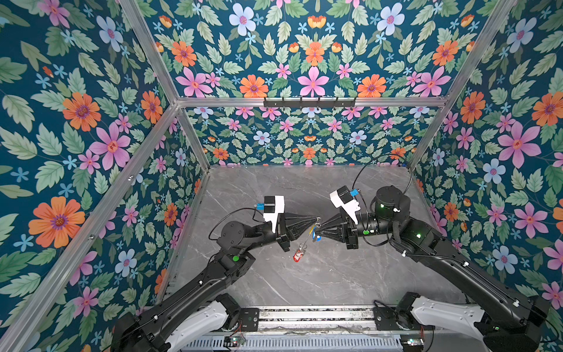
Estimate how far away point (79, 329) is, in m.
0.56
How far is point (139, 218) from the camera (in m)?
0.77
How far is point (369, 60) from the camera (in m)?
0.83
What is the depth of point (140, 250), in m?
0.78
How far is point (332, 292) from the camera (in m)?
0.82
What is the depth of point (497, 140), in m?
0.74
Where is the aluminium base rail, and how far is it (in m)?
(272, 320), 0.767 m
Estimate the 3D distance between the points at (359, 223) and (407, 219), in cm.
11.1
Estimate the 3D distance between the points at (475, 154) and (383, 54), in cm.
52.4
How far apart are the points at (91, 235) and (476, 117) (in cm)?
130.4
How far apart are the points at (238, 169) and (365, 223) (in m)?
0.88
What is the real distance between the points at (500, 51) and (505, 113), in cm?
22.0
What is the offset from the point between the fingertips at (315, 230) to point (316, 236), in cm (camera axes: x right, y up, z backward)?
0.6, -1.9, -1.1
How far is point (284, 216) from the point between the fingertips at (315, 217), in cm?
7.8
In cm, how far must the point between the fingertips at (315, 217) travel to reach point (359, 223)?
10.9
